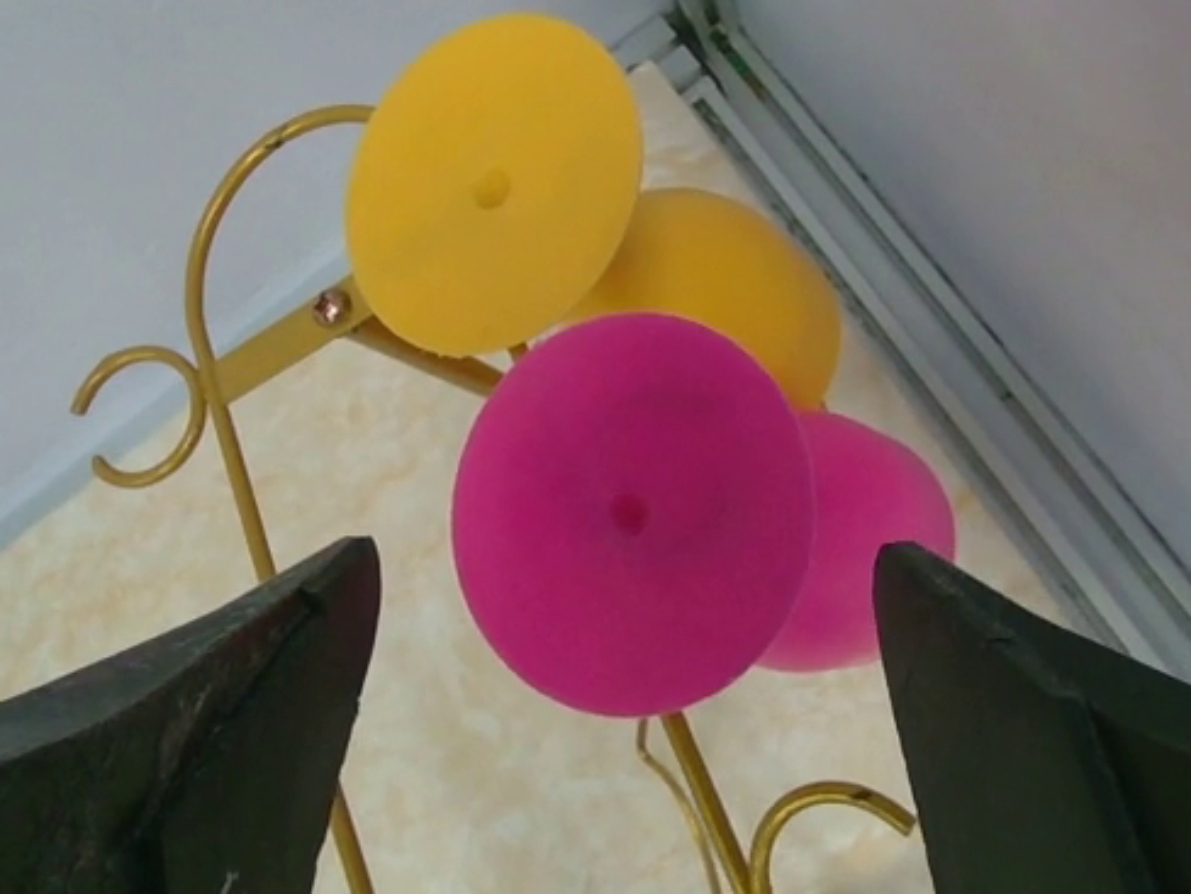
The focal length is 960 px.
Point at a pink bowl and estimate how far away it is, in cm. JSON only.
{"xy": [634, 493], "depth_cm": 17.9}
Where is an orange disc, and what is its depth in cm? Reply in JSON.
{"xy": [498, 159], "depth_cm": 20.3}
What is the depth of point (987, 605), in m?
0.110
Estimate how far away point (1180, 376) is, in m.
0.348
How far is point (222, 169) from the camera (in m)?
0.546
